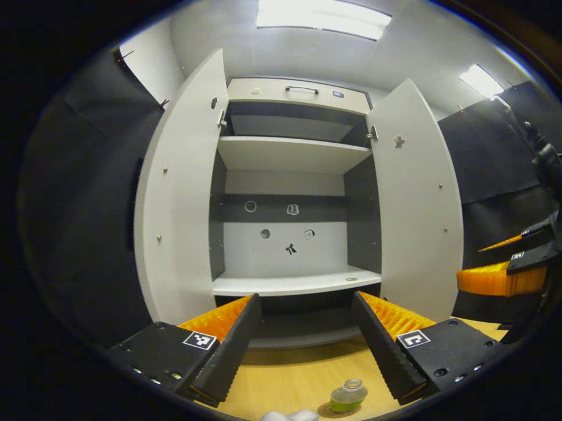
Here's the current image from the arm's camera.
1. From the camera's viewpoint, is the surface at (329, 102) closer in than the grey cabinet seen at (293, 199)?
Yep.
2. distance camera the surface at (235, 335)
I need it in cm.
About 8.8 cm.
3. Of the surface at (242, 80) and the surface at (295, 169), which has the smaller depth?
The surface at (242, 80).
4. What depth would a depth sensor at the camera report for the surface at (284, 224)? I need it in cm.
About 67.8 cm.
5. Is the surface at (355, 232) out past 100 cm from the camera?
Nope.
